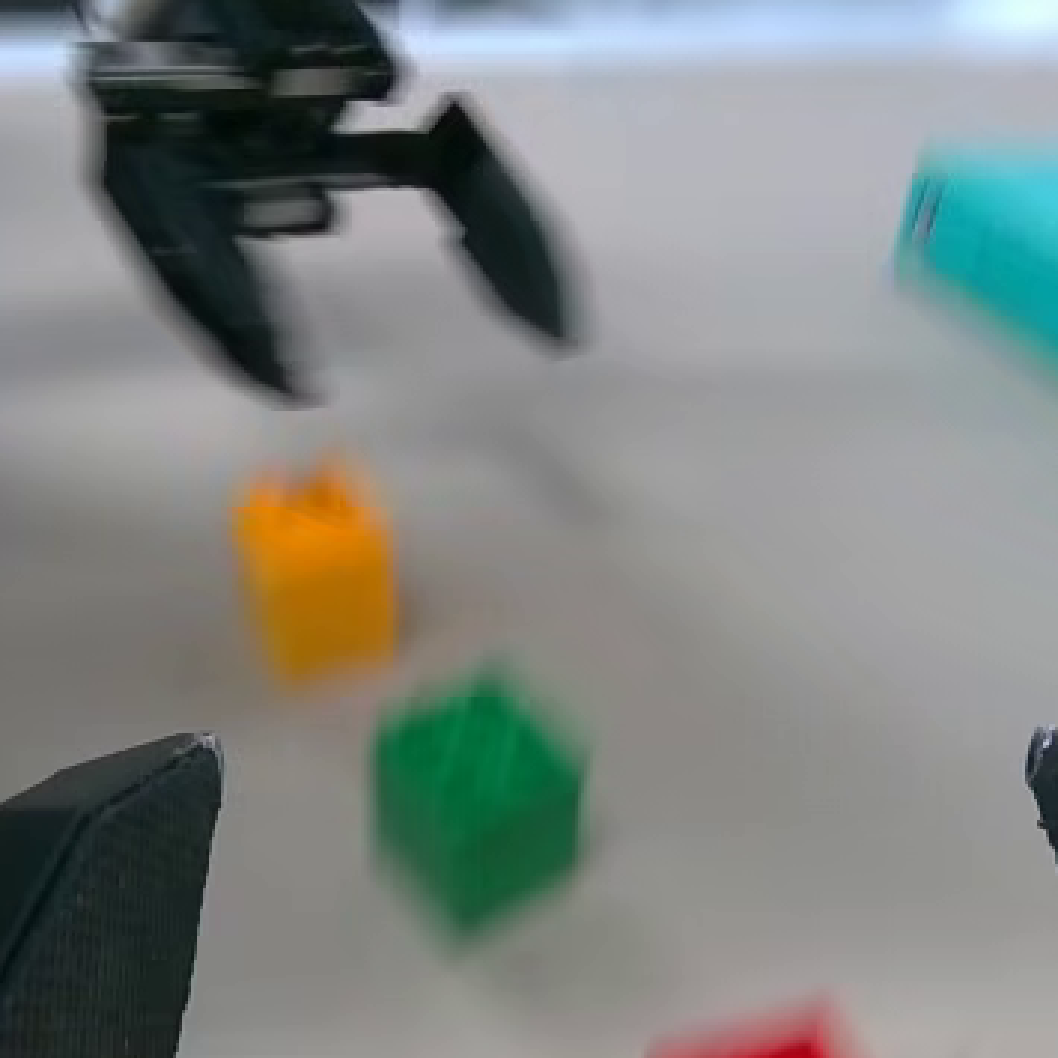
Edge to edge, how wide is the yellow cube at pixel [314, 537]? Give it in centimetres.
Best guess: 3.3 cm.
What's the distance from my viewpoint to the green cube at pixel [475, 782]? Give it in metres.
Approximately 0.204 m.
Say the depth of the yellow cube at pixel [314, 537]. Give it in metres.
0.259 m from the camera.
